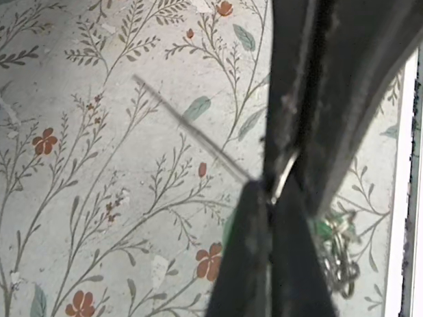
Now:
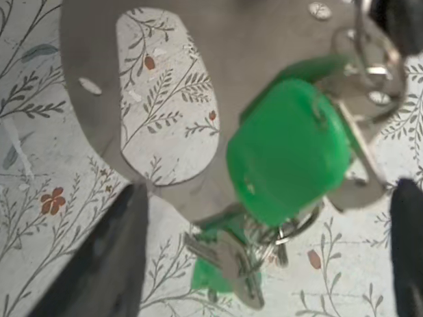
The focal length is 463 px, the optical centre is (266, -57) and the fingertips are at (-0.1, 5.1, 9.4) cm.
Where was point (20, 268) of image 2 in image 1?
[25, 206]
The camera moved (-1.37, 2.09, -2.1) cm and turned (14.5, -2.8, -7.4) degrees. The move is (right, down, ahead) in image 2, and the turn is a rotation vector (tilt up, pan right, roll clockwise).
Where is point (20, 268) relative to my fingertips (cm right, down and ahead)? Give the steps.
Same point in image 1: (25, 206)
Lens distortion: small
Corrected for the turn = (25, 206) rotated by (-14.5, 2.8, 7.4) degrees = (-35, 338)
Shift in y = 338 - 268 = 70 px
Pixels from centre = 338 - (-57) = 395 px
Depth = (focal length * move down - pixels from centre * move ahead) / shift = (463 * 2.09 - 395 * (-2.1)) / 70 = (967.67 - (-829.5)) / 70 = 1797.17 / 70 = 25.7 cm
Right of the camera ~ -13.8 cm
Down from the camera ~ 16.9 cm
Offset = (right, down, depth) - fingertips = (-13.8, 16.9, 25.7) - (-0.1, 5.1, 9.4) = (-13.7, 11.8, 16.3) cm
Is that point where the fingertips would close? no
